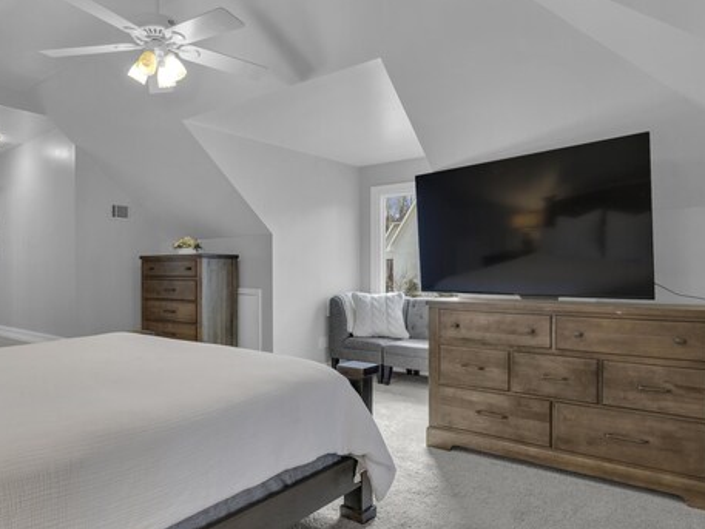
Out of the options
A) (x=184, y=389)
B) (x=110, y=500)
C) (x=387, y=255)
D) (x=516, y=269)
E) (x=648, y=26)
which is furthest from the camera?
(x=387, y=255)

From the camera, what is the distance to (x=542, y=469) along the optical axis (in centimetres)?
286

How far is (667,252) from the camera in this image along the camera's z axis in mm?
2977

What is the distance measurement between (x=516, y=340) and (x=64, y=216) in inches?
200

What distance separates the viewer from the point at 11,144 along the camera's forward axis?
20.2ft

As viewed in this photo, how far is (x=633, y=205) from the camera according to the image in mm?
2659

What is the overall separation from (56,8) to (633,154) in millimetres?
3394

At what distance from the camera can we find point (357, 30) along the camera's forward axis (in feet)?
9.73

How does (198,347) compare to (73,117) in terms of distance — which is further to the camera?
(73,117)

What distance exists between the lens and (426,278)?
11.2 ft

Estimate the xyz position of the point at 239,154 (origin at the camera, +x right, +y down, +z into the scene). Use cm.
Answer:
(-102, -98, 455)

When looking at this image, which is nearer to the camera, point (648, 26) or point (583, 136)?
point (648, 26)

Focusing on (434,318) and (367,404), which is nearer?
(367,404)

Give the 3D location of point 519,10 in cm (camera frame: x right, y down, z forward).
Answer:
(79, -122, 261)

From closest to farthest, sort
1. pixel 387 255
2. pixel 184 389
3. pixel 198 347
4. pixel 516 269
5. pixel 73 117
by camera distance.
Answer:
pixel 184 389 → pixel 198 347 → pixel 516 269 → pixel 73 117 → pixel 387 255

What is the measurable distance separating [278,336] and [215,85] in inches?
91.3

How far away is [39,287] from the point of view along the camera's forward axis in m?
5.97

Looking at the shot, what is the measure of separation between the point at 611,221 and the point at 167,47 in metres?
2.38

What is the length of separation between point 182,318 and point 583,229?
138 inches

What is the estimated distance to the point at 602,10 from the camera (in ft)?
7.09

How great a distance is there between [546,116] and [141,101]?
310 cm

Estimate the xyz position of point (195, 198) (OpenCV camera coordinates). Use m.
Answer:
(-1.56, -0.65, 4.95)

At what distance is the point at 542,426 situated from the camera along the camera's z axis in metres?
2.86
